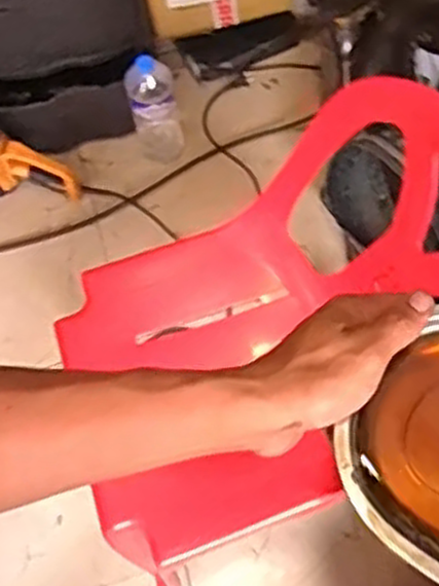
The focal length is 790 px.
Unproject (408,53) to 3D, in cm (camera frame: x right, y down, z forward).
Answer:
(33.3, -41.9, 133.3)

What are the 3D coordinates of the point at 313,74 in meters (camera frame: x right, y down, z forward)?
(0.194, -0.455, 1.603)

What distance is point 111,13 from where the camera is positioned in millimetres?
1346

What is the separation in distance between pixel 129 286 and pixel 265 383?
69.2 centimetres

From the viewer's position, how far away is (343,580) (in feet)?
4.547

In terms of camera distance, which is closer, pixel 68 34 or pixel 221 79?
pixel 68 34

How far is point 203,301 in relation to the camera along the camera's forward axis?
3.701ft

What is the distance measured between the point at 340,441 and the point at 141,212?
1.185 meters

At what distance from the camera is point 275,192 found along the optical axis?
41.18 inches

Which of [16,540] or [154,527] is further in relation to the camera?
[16,540]

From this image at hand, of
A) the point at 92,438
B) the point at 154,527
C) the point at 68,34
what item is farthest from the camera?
the point at 68,34

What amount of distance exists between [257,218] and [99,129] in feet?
1.962

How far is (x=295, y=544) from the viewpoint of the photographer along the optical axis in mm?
1406

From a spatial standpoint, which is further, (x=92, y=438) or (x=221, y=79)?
(x=221, y=79)

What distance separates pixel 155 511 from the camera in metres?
1.002

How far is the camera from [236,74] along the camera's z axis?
65.29 inches

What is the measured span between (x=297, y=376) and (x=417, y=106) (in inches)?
19.05

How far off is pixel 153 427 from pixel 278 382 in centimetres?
7.0

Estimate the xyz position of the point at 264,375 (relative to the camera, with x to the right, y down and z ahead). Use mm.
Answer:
(26, 44, 456)

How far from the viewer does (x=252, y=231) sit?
1093 mm

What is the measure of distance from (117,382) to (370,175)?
1.136 meters

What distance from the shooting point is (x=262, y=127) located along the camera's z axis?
160.2 centimetres

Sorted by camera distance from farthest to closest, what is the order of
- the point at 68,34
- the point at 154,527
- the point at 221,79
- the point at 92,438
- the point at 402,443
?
the point at 221,79 > the point at 68,34 > the point at 154,527 > the point at 402,443 > the point at 92,438
